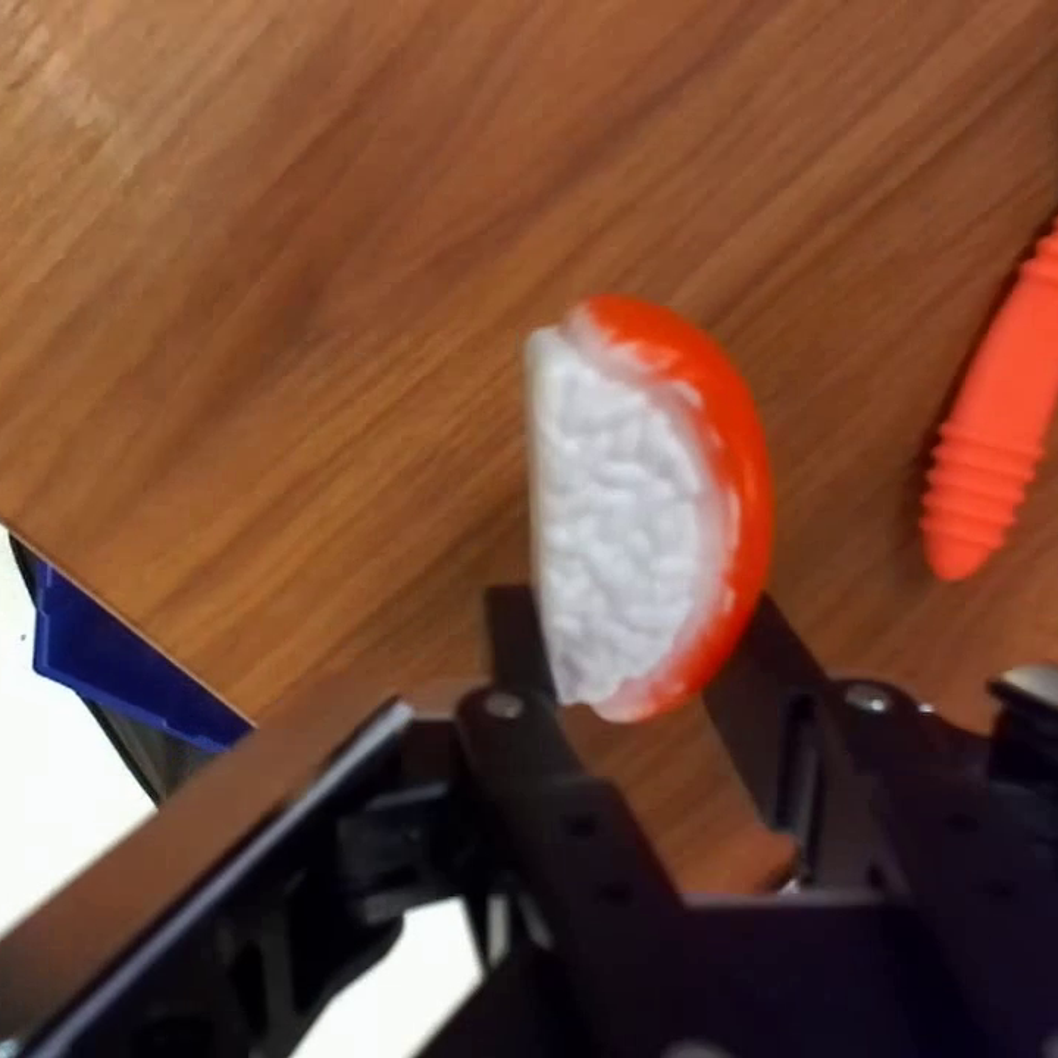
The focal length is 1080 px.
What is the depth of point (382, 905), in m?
0.12
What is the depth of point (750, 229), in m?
0.21
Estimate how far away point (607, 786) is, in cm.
10.3
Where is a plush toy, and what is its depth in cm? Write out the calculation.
Location: (617, 516)
Edges: (644, 303), (657, 713)
Apparent size = sqrt((657 - 644)**2 + (713 - 303)**2) = 410 px
Physical size ~ 5.6 cm
Distance = focal length * physical size / apparent size = 1080 * 5.6 / 410 = 14.8 cm
